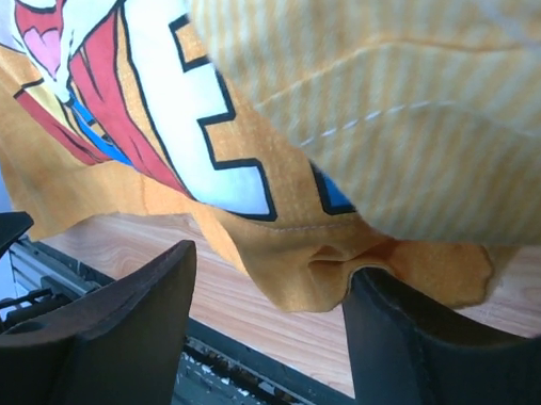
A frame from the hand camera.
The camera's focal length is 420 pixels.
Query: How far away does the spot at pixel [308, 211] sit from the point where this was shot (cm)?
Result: I'd estimate 10.7 cm.
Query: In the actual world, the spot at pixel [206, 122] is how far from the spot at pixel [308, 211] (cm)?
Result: 3.8 cm
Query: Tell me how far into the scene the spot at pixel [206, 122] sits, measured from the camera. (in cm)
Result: It's about 11.5 cm away.
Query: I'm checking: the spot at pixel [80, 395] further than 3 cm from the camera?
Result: Yep.
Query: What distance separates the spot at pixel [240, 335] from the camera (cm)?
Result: Close to 26.9 cm.
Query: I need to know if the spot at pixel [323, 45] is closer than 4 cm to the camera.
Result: Nope.
